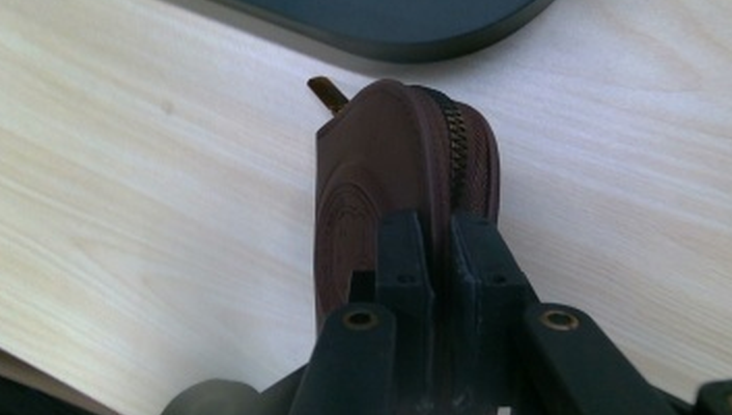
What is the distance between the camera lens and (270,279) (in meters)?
0.207

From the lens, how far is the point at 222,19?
0.667 ft

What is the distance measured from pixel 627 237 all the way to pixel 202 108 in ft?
0.623

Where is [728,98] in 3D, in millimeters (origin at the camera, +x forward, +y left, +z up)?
(162, -136, 41)

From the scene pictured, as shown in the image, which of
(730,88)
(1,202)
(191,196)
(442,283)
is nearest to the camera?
(442,283)

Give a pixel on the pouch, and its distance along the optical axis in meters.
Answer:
(399, 146), 0.110 meters

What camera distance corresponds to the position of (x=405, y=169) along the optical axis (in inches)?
4.26

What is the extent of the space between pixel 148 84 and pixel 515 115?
16.5 centimetres

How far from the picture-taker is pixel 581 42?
172mm

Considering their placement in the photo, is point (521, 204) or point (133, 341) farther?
point (133, 341)

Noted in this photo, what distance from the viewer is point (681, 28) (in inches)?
6.44

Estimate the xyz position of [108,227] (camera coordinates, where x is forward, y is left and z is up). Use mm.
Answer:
(224, 124, -10)

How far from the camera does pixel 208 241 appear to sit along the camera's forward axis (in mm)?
213

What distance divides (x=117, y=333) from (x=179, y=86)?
0.125 metres

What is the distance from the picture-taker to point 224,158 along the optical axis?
20.8 cm

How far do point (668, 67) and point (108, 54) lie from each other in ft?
0.790

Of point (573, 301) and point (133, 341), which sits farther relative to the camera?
point (133, 341)

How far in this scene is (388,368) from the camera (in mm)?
60
